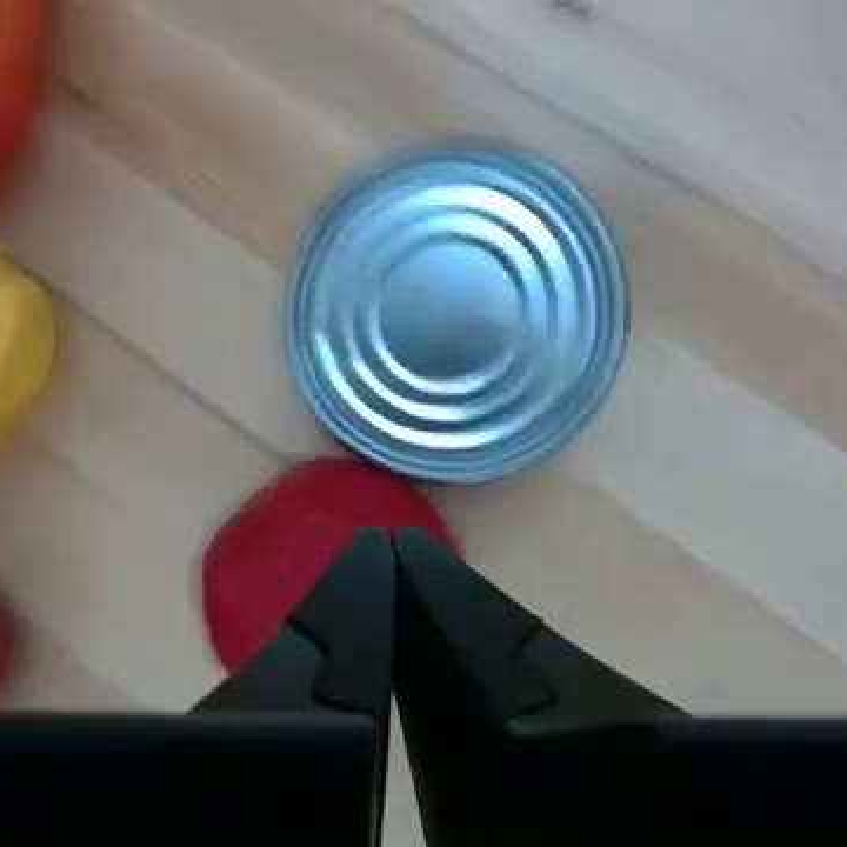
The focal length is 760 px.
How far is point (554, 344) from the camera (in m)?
0.178
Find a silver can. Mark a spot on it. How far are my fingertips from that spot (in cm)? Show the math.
Where the fingertips would meet: pixel (389, 554), depth: about 10.9 cm
Silver can: pixel (459, 297), depth: about 18.3 cm
Forward = object depth - fingertip depth = 18.3 - 10.9 = 7.4 cm
Right of the fingertips: about 2.4 cm
Down from the fingertips: about -4.9 cm
Total distance = sqrt(forward^2 + right^2 + down^2) = sqrt(7.4^2 + 2.4^2 + (-4.9)^2) = 9.2 cm
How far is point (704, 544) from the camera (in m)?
0.203
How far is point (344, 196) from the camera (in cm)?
19.2
